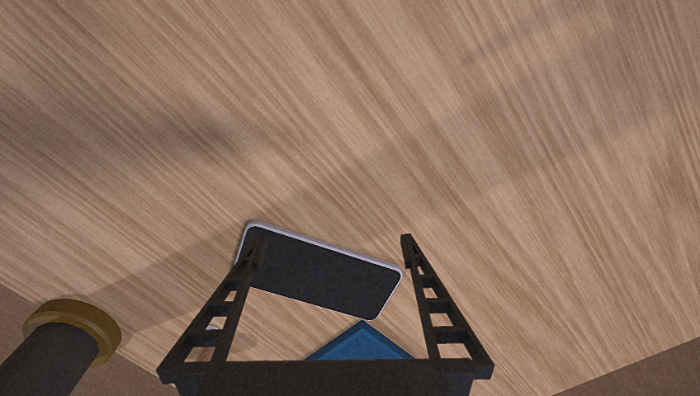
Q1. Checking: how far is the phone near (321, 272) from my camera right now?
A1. 343 mm

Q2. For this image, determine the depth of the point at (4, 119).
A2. 276 mm

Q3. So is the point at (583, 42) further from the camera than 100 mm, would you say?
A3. yes

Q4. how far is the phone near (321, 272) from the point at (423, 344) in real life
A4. 161 mm

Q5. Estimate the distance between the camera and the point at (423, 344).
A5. 405 mm

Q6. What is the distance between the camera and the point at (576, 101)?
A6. 273 mm

